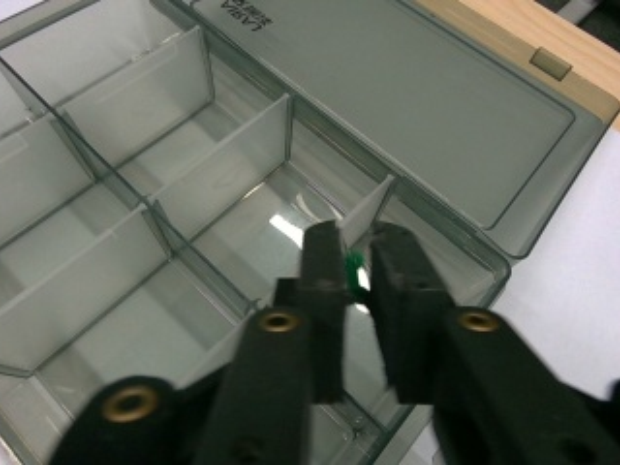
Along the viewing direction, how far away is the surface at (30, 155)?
around 14.4 cm
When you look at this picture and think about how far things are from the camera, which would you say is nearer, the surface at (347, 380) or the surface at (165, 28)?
the surface at (347, 380)
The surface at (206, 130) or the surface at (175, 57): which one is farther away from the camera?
the surface at (206, 130)
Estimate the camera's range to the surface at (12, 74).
around 14.9 cm
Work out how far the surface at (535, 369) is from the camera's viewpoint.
around 5.4 cm
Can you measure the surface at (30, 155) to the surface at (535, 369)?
around 16.0 cm
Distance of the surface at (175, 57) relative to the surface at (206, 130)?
around 3.6 cm
